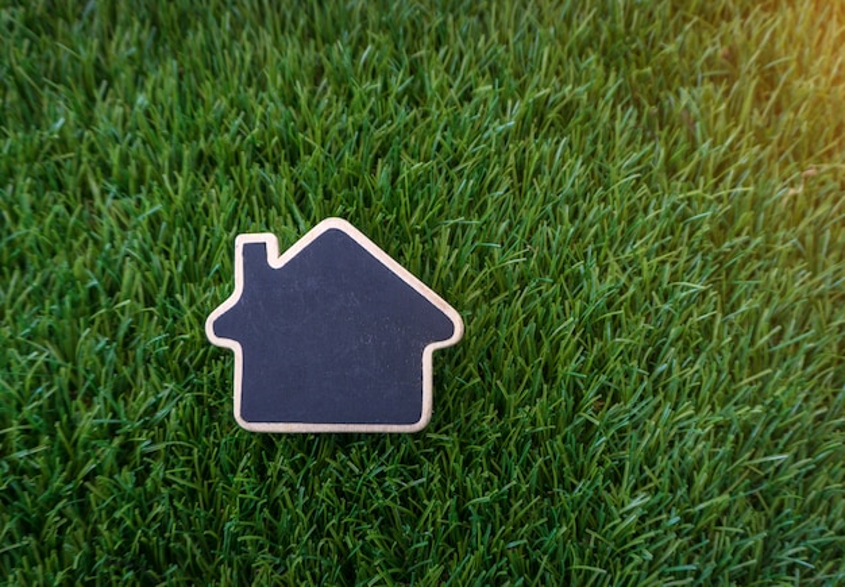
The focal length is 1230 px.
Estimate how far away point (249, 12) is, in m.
0.530
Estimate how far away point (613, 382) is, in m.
0.463
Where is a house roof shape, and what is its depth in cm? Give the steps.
Pixel: (330, 335)
Edges: (224, 302), (429, 367)
Span in pixels = sqrt((429 - 224)^2 + (367 - 302)^2) = 215 px
Actual span: about 7.8 cm
Depth = focal length * actual span / span in pixels = 1230 * 7.8 / 215 = 44.6 cm
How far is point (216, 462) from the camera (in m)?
0.450
